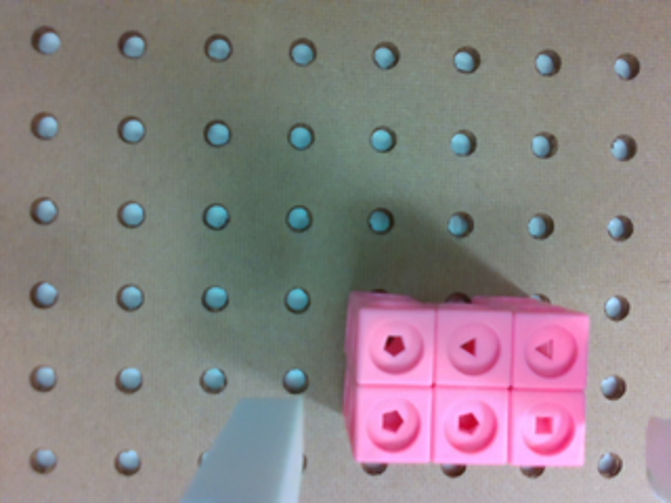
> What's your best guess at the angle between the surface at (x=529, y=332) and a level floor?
11 deg.
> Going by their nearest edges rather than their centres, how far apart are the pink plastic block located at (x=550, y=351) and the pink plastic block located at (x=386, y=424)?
21 mm.
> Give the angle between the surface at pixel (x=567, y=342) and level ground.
19 deg.
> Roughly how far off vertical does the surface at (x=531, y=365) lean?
72 deg.
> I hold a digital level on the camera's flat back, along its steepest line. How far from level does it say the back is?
4 deg.
